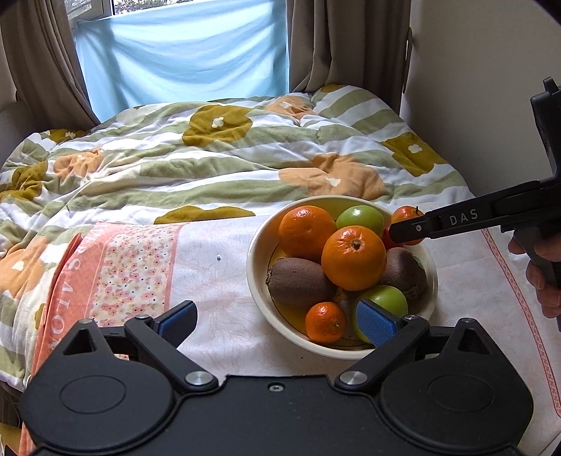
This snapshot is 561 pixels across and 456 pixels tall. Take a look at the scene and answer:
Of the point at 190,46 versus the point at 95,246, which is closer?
the point at 95,246

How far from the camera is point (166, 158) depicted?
75.6cm

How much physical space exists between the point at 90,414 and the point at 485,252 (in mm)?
443

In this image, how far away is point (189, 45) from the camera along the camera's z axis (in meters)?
1.028

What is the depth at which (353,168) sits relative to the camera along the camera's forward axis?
695 mm

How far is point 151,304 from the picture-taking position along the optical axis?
260 mm

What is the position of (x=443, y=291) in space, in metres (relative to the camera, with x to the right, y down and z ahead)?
(0.200, 0.058, 0.264)

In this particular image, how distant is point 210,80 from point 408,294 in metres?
1.430

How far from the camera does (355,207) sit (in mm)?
279

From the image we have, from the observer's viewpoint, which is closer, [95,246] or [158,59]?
[95,246]

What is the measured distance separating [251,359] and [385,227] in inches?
8.44

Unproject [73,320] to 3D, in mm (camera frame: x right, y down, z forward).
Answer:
(-248, 94, 238)

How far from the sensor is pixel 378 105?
0.903 metres

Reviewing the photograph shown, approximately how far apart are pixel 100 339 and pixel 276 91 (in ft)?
4.929

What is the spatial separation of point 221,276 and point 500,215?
26.5 centimetres

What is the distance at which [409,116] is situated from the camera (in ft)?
3.739

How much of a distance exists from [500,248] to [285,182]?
50.8 cm

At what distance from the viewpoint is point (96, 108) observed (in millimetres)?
1123

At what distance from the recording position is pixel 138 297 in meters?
0.265

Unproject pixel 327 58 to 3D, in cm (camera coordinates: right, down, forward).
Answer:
(22.4, -82.1, 93.0)

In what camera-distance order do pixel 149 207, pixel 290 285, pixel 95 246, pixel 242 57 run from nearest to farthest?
1. pixel 290 285
2. pixel 95 246
3. pixel 149 207
4. pixel 242 57

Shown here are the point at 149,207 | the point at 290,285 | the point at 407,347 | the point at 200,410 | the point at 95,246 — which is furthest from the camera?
the point at 149,207

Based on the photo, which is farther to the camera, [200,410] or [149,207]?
[149,207]
